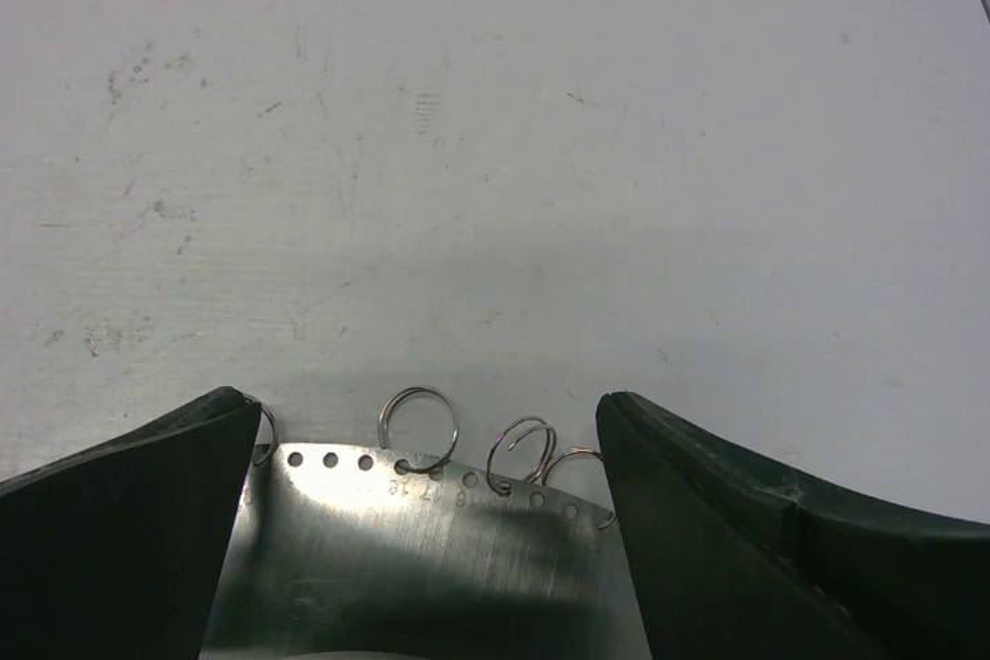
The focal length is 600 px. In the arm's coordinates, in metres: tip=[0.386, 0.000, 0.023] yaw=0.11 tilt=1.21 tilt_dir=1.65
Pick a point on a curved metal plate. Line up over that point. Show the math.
Curved metal plate: at (409, 549)
Where the gripper would land: (419, 420)
Offset right in the picture ~ -0.002 m
Offset up in the picture ~ -0.035 m
Picture right, in the arm's axes = (cos(yaw), sin(yaw)) = (cos(0.11), sin(0.11)) = (0.994, 0.110)
Picture up, in the arm's axes = (-sin(yaw), cos(yaw)) = (-0.110, 0.994)
Move = offset right * picture right + offset up * picture up = -0.002 * (0.994, 0.110) + (-0.035) * (-0.110, 0.994) = (0.002, -0.035) m
Target = tip + move = (0.386, 0.000) + (0.002, -0.035) = (0.388, -0.035) m
Length of the move = sqrt(0.002**2 + (-0.035)**2) = 0.035 m
Lined up before moving (within 0.02 m)? 0.035 >= 0.02, so no
